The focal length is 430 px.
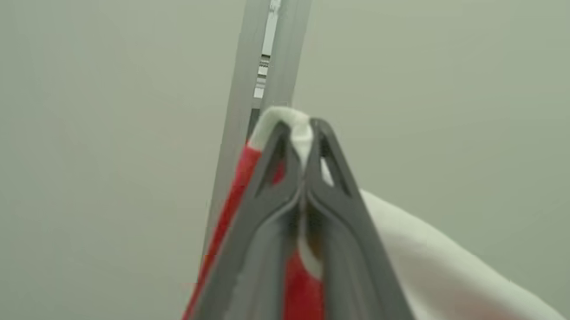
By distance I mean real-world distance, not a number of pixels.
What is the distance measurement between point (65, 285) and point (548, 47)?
79.8 cm

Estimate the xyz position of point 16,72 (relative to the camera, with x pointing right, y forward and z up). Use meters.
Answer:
(-0.270, 0.415, 0.088)

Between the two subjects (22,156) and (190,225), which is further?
(190,225)

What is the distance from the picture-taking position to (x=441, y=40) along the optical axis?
607 mm

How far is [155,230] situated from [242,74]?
0.215 m

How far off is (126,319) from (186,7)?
380mm

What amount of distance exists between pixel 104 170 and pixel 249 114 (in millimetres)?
178

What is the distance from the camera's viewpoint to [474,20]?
0.619 meters

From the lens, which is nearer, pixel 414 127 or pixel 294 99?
pixel 294 99

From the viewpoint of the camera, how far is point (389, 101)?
1.969 feet

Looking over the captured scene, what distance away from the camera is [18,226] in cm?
45.7

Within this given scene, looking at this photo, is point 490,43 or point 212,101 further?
point 490,43

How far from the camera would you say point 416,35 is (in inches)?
23.18

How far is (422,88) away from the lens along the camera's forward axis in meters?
0.617

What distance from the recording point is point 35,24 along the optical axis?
1.342 ft

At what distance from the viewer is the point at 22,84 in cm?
42.0

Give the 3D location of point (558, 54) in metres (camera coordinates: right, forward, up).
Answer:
(0.474, 0.705, 0.182)
